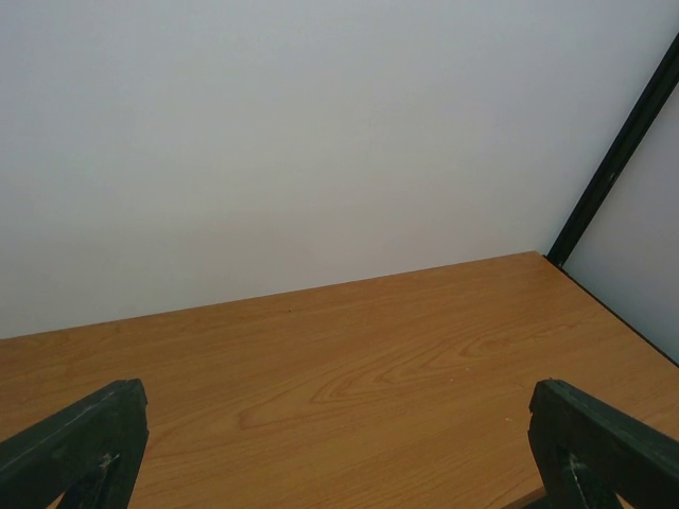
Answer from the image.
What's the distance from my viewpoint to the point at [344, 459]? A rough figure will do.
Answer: Looks like 46 cm.
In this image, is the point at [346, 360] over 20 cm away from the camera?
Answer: yes
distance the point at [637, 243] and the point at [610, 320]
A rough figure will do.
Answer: Straight line: 16 cm.
